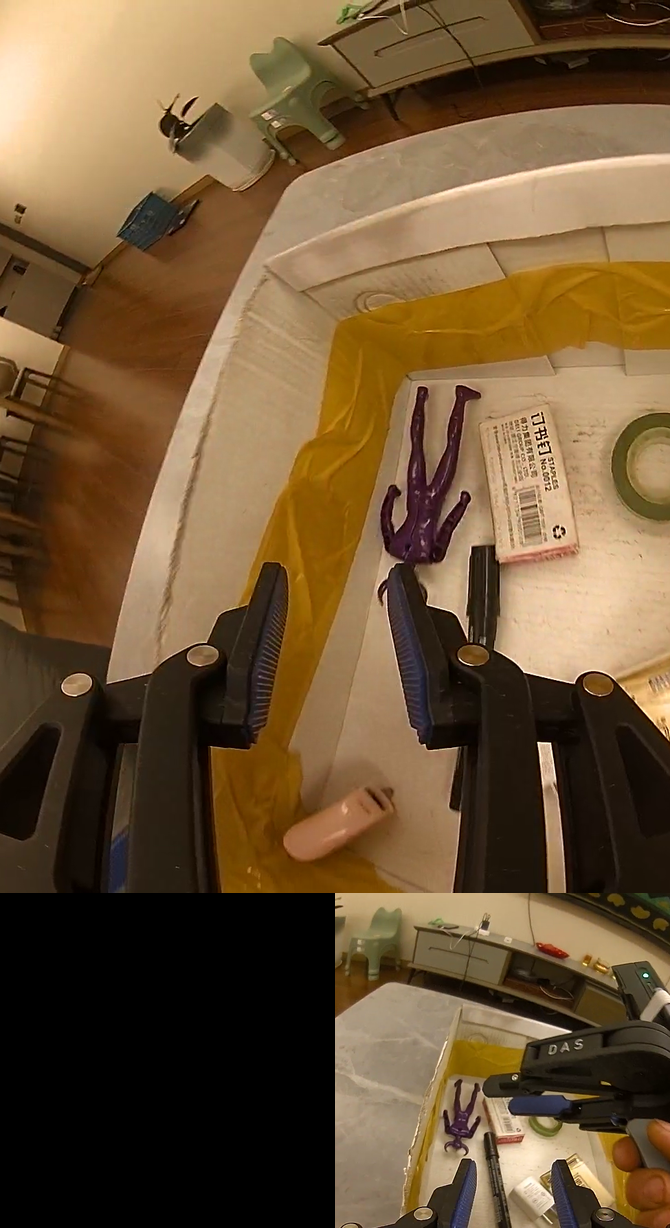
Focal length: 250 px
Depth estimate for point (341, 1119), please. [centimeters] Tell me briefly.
25.8 cm, roughly.
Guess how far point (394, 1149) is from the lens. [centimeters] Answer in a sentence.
Its depth is about 25.2 cm.
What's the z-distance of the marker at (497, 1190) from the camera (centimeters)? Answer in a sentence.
I'd estimate 23.3 cm.
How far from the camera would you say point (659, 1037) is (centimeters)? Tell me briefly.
Roughly 9.8 cm from the viewpoint.
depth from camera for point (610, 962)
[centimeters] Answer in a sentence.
It's about 161.3 cm away.
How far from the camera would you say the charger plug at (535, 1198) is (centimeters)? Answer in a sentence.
Its depth is about 22.6 cm.
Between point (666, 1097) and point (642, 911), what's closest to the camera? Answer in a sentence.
I'd say point (666, 1097).
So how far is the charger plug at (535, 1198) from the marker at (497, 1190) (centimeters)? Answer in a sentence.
The distance is about 4.0 cm.
